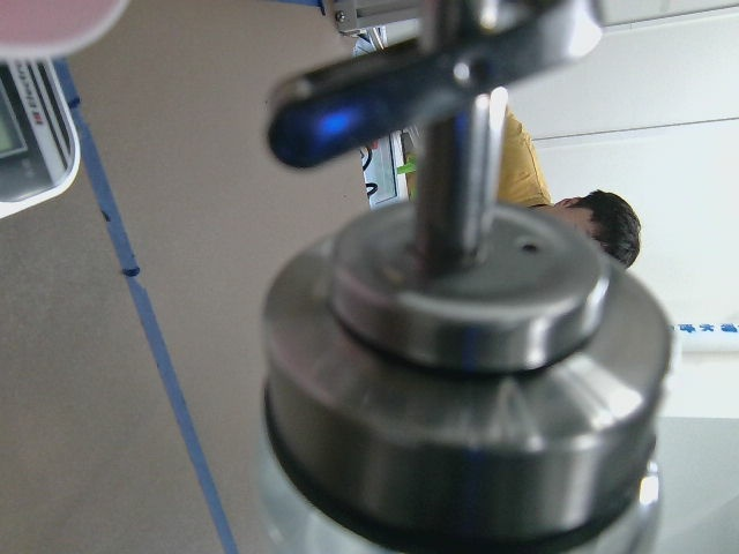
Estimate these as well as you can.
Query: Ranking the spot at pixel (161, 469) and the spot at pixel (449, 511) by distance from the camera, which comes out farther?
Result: spot at pixel (161, 469)
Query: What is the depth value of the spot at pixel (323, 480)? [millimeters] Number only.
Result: 128
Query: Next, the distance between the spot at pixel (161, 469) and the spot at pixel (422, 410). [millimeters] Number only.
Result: 201
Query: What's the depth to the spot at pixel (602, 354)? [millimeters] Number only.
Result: 136
